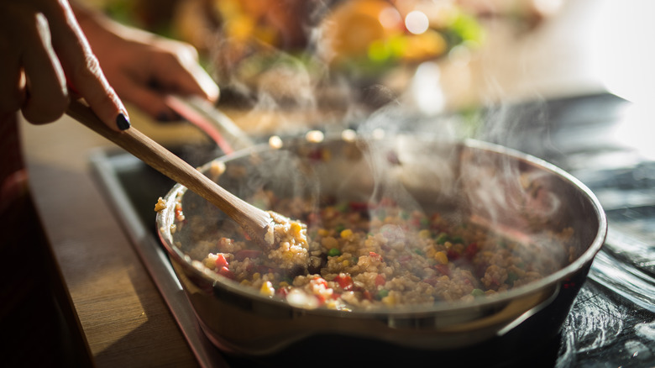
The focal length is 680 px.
The picture puts the pan handle at (211, 122) at a depth of 52 cm.
The picture puts the wooden spoon at (179, 173) at a depth of 39 cm.
The picture puts the surface at (21, 74) at a depth of 36 cm.
The picture puts the surface at (534, 120) at a depth of 66 cm.
The picture puts the surface at (277, 174) at a depth of 51 cm.
The picture puts the surface at (28, 296) at a depth of 51 cm.
The actual distance between the pan handle at (211, 122) and the wooden spoon at (179, 173) is close to 14 cm.
